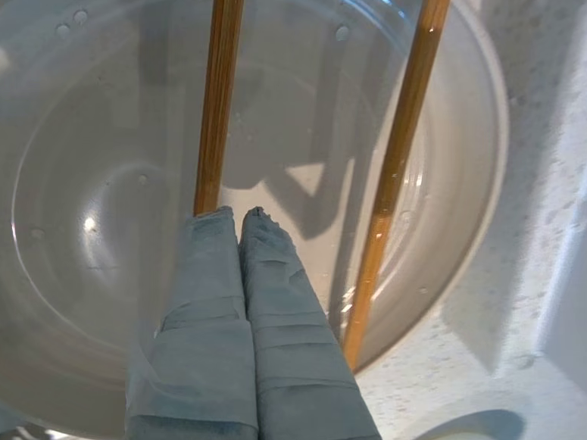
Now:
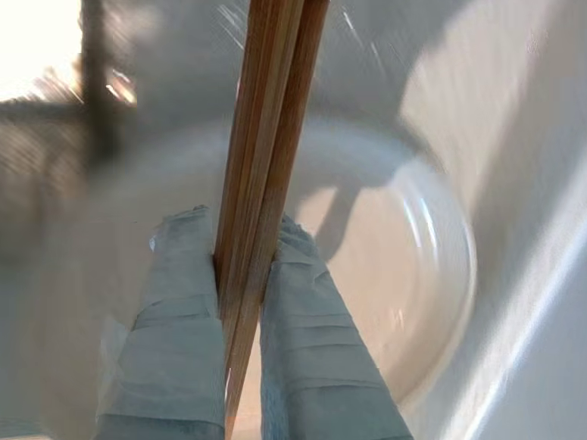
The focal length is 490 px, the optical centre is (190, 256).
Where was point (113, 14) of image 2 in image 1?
out of view
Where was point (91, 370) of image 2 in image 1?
[46, 342]
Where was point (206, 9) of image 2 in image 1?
out of view
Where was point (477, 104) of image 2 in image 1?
out of view
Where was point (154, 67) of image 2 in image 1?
out of view
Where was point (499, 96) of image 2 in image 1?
out of view
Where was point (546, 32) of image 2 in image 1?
out of view
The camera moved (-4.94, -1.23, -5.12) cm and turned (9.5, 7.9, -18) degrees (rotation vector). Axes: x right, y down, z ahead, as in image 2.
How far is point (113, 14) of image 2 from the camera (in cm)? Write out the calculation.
Match in image 1: out of view, so can't triangulate
Depth by eye: about 17.6 cm
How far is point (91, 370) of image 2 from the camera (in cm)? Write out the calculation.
Match in image 1: (46, 342)
Lens distortion: small
Corrected for the turn = (46, 342) rotated by (-9.5, -7.9, 18) degrees = (-72, 370)
Shift in x = -72 - 91 = -163 px
Pixels from centre = -72 - 190 = -262 px
Depth = (focal length * move right - pixels from centre * move ahead) / shift = (490 * (-4.94) - (-262) * (-5.12)) / (-163) = (-2420.6 - 1341.44) / (-163) = -3762.04 / (-163) = 23.1 cm
